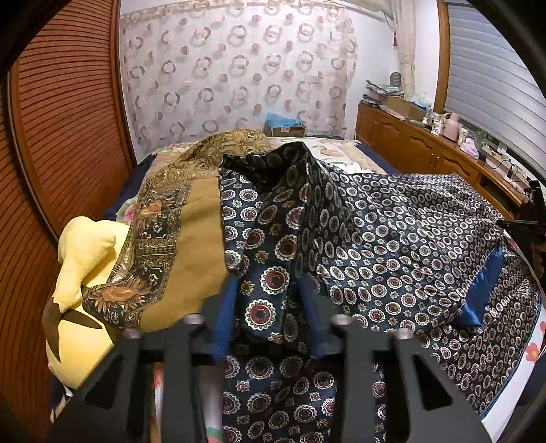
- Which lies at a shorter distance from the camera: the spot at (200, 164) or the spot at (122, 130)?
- the spot at (200, 164)
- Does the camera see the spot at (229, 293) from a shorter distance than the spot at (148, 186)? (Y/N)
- Y
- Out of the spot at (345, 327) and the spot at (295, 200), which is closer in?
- the spot at (345, 327)
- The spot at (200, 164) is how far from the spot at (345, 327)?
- about 0.263 m
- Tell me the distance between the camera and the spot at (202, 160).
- about 0.270 m
